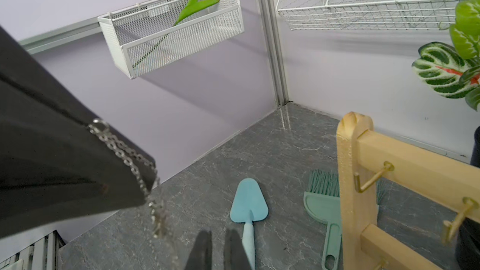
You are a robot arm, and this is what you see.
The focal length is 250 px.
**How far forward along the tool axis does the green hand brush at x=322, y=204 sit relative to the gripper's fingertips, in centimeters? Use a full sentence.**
The forward offset of the green hand brush at x=322, y=204 from the gripper's fingertips along the gripper's pointing direction is 27 cm.

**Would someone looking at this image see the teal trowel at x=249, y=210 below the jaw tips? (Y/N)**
N.

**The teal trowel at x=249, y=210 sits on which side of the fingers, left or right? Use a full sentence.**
In this image, the teal trowel at x=249, y=210 sits on the gripper's right.

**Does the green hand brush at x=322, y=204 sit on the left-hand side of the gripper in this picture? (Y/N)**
N

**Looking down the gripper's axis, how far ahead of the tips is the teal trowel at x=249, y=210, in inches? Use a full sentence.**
In the gripper's forward direction, the gap from the tips to the teal trowel at x=249, y=210 measures 11 in.

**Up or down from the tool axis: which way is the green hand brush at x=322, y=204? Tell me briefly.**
Shift down.

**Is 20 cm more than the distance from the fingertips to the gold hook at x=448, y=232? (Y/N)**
Y

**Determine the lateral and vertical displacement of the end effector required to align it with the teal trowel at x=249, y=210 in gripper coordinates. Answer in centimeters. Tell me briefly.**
Shift 6 cm right and 30 cm down.

